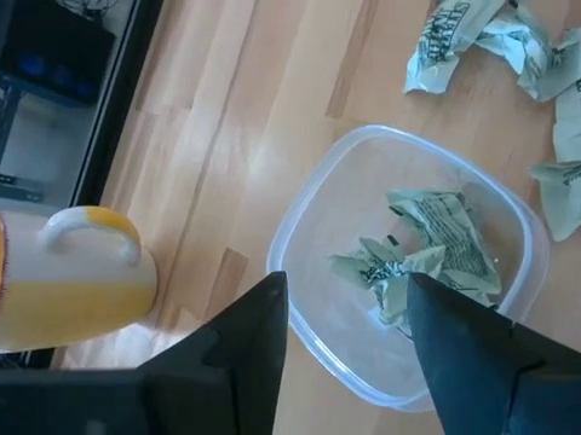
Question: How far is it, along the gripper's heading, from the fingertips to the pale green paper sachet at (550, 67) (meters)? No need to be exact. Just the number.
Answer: 0.07

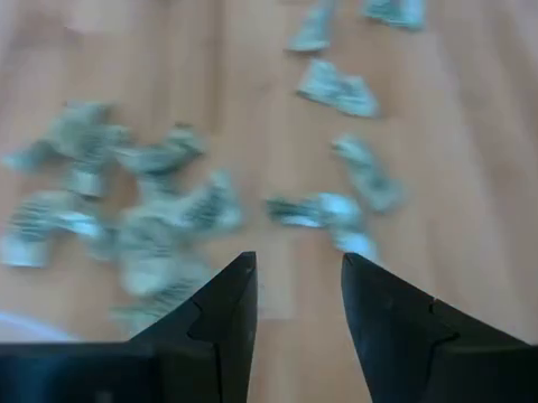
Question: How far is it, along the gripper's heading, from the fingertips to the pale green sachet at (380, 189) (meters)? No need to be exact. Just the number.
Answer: 0.13

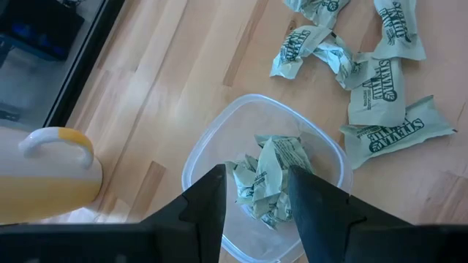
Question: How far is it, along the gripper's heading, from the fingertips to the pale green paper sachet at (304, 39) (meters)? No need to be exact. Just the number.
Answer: 0.10

